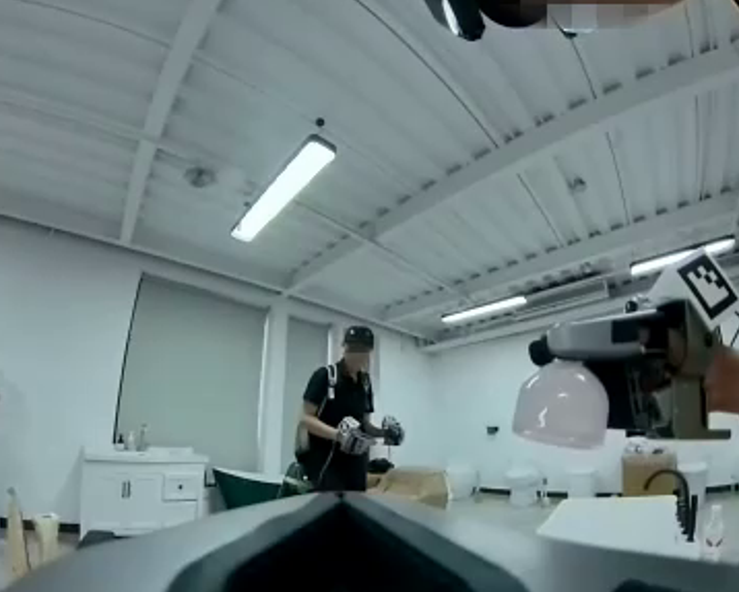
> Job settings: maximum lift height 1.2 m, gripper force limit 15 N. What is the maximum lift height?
The maximum lift height is 1.2 m.
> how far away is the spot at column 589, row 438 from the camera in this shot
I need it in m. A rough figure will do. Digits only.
0.2
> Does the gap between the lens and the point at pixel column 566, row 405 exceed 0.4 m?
no
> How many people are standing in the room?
One person is standing in the room.
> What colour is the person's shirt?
Black
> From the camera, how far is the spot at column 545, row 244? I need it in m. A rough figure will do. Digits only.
3.2
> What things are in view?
A person in gloves, a white cabinet, a green tub, ceiling lights, a gripper device with a black-and-white marker, a pale pink dome-shaped object, cardboard and a clear bottle are in view.
